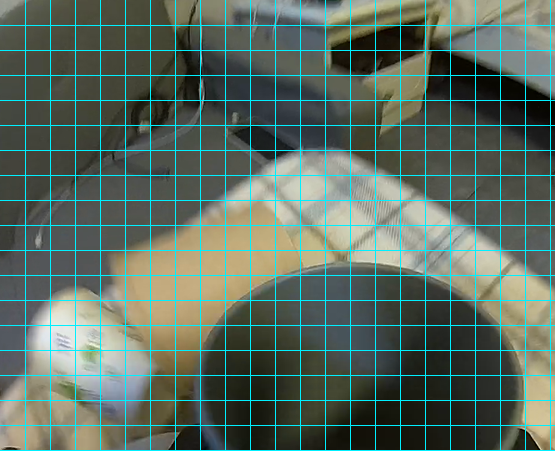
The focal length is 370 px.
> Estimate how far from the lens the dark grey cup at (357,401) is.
0.117m
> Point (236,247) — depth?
0.182m
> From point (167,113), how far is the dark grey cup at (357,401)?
0.842m
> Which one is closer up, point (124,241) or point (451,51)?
point (124,241)
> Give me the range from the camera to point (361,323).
0.108m
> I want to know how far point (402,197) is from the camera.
0.282m
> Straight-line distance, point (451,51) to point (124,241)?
1.088m
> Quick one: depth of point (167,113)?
0.832m
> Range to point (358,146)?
0.565m
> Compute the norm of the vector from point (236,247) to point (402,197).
0.159m
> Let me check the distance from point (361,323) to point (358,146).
0.492m
